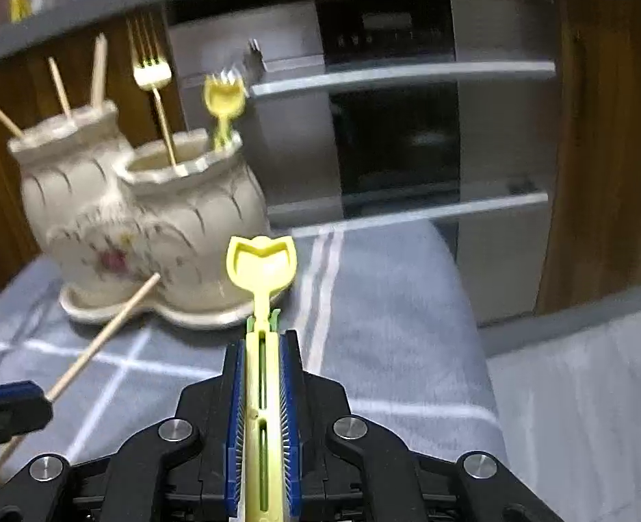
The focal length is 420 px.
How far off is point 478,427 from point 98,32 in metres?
0.60

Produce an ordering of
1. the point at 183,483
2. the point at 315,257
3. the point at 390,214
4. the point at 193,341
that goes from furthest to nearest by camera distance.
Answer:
1. the point at 390,214
2. the point at 315,257
3. the point at 193,341
4. the point at 183,483

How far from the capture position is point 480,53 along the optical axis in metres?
0.53

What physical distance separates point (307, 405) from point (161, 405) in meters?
0.17

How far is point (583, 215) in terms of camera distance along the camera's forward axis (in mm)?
696

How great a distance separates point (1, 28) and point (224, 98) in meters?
0.46

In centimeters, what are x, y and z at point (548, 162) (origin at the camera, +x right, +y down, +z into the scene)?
(39.7, -16.2, 63.5)

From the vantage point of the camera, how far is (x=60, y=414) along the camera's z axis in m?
0.22

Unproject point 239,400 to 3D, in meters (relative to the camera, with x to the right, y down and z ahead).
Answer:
(-0.018, 0.032, 0.091)

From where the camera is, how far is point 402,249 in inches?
13.42

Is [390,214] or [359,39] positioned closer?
[359,39]

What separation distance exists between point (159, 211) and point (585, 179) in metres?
0.74

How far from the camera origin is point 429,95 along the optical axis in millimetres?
560

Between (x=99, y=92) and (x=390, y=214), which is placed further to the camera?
(x=390, y=214)

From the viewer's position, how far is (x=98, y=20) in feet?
1.44

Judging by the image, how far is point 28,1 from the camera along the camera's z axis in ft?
2.56

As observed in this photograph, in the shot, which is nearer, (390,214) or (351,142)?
(351,142)

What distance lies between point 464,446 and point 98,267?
0.24 metres

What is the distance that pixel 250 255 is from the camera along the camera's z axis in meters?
0.15

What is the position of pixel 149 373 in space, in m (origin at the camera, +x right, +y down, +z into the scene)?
(-0.109, 0.074, 0.251)

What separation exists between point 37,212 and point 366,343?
0.23 metres

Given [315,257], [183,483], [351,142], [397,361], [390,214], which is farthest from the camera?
[390,214]

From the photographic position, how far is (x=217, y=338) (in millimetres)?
275
